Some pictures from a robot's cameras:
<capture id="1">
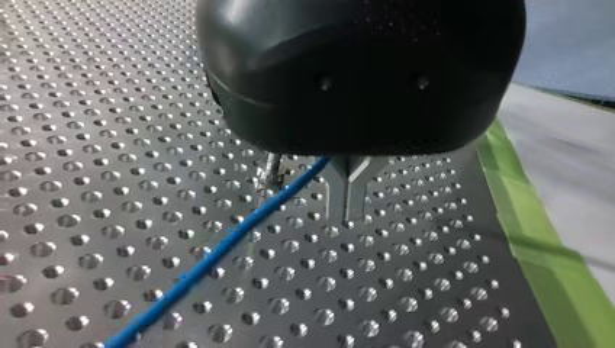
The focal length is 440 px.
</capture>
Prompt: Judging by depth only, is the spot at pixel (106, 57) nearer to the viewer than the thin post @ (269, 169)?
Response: No.

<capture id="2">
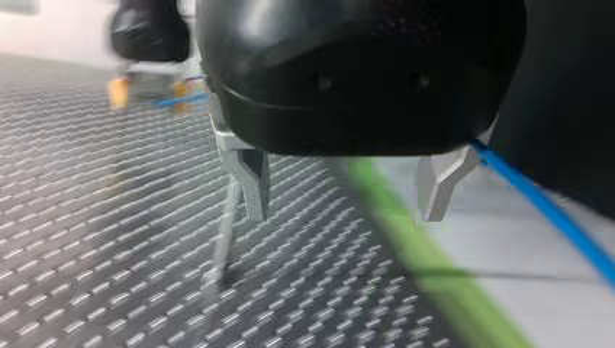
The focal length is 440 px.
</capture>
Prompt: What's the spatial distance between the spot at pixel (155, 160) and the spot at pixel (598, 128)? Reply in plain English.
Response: Between the spot at pixel (155, 160) and the spot at pixel (598, 128), the distance is 59.5 cm.

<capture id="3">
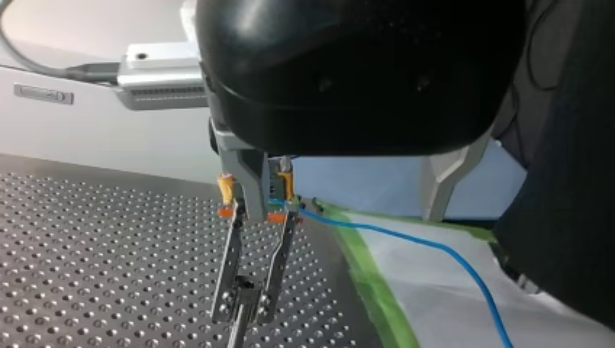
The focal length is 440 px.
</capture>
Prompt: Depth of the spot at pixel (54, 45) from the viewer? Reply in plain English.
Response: The spot at pixel (54, 45) lies at roughly 105.5 cm from the camera.

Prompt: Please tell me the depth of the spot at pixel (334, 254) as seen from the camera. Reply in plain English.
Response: The distance between the lens and the spot at pixel (334, 254) is 55.3 cm.

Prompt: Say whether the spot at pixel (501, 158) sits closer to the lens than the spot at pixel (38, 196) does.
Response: No.

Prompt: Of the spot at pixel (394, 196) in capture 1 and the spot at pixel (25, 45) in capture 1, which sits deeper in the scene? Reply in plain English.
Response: Of the spot at pixel (394, 196) in capture 1 and the spot at pixel (25, 45) in capture 1, the more distant from the viewpoint is the spot at pixel (25, 45) in capture 1.

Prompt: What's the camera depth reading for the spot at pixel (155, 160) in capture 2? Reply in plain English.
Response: The range from the camera to the spot at pixel (155, 160) in capture 2 is 40.8 cm.

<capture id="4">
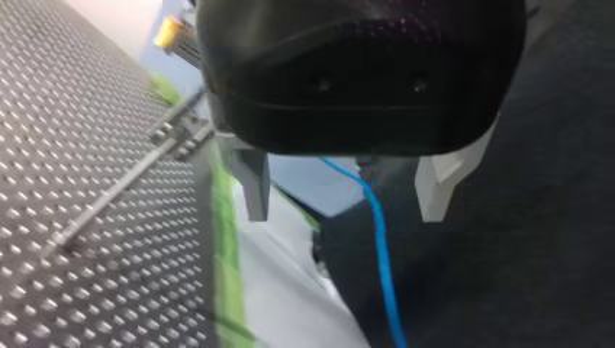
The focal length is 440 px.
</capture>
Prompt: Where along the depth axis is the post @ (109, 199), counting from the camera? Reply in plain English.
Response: Seen from the camera, the post @ (109, 199) lies at a depth of 30.7 cm.

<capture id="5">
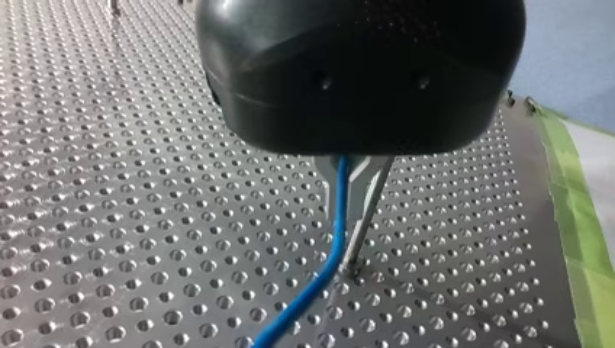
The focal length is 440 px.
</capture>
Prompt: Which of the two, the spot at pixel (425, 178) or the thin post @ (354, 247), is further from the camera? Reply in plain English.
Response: Of the spot at pixel (425, 178) and the thin post @ (354, 247), the one farther from the camera is the spot at pixel (425, 178).

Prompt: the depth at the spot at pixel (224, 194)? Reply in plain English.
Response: By my estimate, the spot at pixel (224, 194) is 32.2 cm from the camera.

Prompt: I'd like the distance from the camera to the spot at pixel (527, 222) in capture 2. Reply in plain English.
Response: The spot at pixel (527, 222) in capture 2 sits 50.1 cm from the camera.

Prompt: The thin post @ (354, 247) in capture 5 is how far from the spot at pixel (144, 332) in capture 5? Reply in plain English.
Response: Straight-line distance, the spot at pixel (144, 332) in capture 5 to the thin post @ (354, 247) in capture 5: 12.8 cm.

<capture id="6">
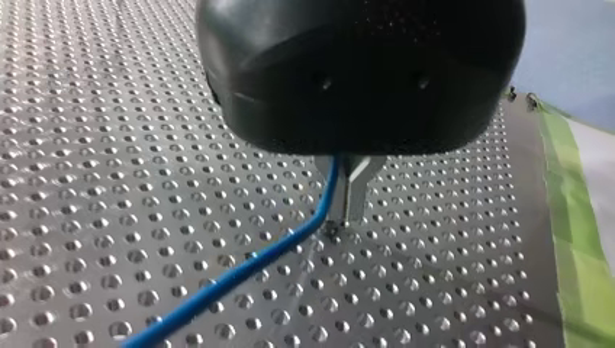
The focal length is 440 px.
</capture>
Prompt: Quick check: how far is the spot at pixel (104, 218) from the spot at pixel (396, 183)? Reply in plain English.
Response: The distance from the spot at pixel (104, 218) to the spot at pixel (396, 183) is 20.9 cm.

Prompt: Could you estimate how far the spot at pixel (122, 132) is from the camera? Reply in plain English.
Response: The camera is separated from the spot at pixel (122, 132) by 31.3 cm.

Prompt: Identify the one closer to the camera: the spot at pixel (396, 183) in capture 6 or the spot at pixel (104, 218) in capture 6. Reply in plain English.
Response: Between the spot at pixel (396, 183) in capture 6 and the spot at pixel (104, 218) in capture 6, the lens is nearest to the spot at pixel (104, 218) in capture 6.

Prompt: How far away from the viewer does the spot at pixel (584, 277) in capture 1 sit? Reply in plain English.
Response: From the lens, the spot at pixel (584, 277) in capture 1 is about 26.4 cm away.

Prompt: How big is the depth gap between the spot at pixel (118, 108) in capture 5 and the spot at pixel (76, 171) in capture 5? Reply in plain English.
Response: From the camera, the spot at pixel (118, 108) in capture 5 is more distant than the spot at pixel (76, 171) in capture 5 by 7.6 cm.

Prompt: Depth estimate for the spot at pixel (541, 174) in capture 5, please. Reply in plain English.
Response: The spot at pixel (541, 174) in capture 5 has a depth from the camera of 45.7 cm.

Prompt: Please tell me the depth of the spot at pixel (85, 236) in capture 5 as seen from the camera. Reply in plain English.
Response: The distance between the lens and the spot at pixel (85, 236) in capture 5 is 26.4 cm.

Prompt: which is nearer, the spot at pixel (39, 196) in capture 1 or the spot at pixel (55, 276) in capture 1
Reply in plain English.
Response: Out of the spot at pixel (39, 196) in capture 1 and the spot at pixel (55, 276) in capture 1, closest to the camera is the spot at pixel (55, 276) in capture 1.

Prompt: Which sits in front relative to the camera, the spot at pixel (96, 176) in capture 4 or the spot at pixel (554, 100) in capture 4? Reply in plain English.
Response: The spot at pixel (96, 176) in capture 4 and the spot at pixel (554, 100) in capture 4 differ in depth, and the closer of them is the spot at pixel (96, 176) in capture 4.

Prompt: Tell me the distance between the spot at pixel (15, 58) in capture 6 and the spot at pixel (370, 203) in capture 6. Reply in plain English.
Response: From the spot at pixel (15, 58) in capture 6 to the spot at pixel (370, 203) in capture 6 it is 31.2 cm.

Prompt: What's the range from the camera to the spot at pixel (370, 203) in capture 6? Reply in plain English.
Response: The range from the camera to the spot at pixel (370, 203) in capture 6 is 31.6 cm.

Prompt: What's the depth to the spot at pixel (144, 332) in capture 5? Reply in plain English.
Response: The depth of the spot at pixel (144, 332) in capture 5 is 22.3 cm.

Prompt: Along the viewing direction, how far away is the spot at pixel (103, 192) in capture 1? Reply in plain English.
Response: Measured from the camera, the spot at pixel (103, 192) in capture 1 is 22.2 cm away.

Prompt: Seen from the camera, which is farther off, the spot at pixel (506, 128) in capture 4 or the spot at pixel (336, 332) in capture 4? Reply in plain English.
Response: Of the spot at pixel (506, 128) in capture 4 and the spot at pixel (336, 332) in capture 4, the one with the larger depth is the spot at pixel (506, 128) in capture 4.

